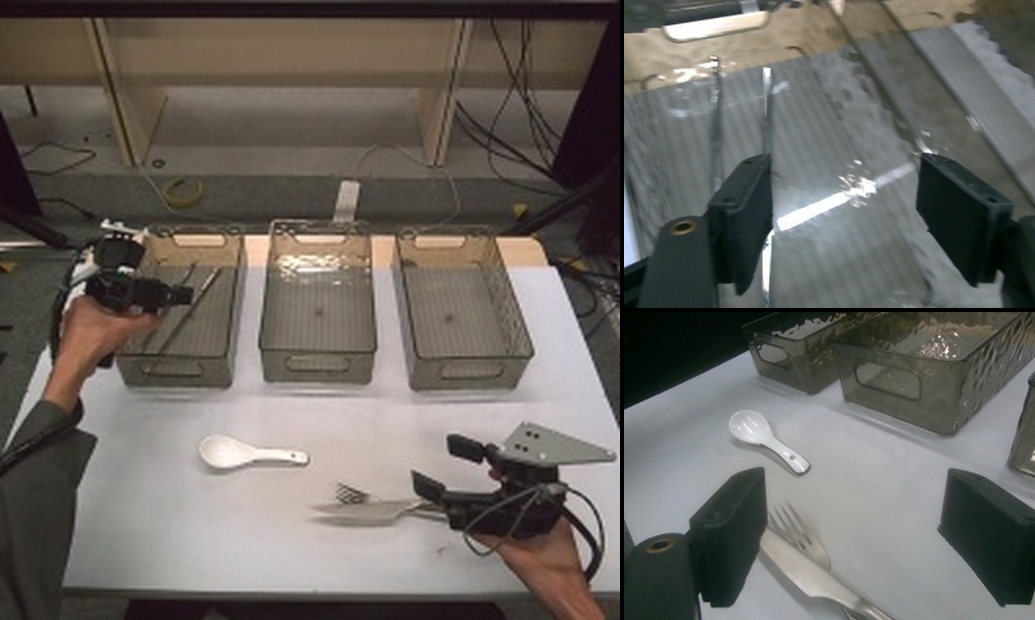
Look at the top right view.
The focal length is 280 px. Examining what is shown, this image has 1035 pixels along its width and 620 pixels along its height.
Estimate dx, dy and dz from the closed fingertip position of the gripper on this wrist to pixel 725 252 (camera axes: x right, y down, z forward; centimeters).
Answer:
(-3.2, 1.7, -4.6)

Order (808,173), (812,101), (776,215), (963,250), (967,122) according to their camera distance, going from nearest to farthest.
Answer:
1. (963,250)
2. (967,122)
3. (776,215)
4. (808,173)
5. (812,101)

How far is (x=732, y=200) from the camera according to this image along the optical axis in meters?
0.070

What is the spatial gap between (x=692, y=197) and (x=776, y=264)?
0.077 meters

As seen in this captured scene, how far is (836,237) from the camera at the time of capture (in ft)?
0.676

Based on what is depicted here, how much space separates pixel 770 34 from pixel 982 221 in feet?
0.805

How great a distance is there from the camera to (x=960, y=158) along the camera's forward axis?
20.0 centimetres

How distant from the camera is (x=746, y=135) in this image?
22.9 cm

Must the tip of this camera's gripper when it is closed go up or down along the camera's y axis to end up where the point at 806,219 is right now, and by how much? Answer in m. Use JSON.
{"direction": "down", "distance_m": 0.042}

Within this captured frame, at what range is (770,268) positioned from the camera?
0.188m

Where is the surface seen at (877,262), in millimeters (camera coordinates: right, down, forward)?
(35, 79, 203)

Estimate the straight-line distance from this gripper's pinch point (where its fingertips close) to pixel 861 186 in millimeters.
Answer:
117

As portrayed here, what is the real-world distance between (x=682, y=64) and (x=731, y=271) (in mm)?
232

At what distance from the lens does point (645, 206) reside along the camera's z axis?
13.4 centimetres

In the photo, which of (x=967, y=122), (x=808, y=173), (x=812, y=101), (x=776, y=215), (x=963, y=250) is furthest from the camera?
(x=812, y=101)

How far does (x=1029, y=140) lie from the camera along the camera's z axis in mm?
287

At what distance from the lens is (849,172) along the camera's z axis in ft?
0.760

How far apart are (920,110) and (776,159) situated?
0.398ft

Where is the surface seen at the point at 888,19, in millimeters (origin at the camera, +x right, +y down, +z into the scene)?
(47, -106, 220)

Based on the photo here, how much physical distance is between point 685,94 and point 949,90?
0.210 meters

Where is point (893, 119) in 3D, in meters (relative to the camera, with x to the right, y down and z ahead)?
(0.041, -0.022, 0.183)

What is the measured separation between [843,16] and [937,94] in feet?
0.464

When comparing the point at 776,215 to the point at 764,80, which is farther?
the point at 764,80

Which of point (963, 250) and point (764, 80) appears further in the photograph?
point (764, 80)

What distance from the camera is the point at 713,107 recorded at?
0.235 metres

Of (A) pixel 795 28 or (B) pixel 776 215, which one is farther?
(A) pixel 795 28

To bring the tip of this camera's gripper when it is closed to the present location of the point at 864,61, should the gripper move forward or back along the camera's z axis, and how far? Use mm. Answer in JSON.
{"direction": "forward", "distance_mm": 78}
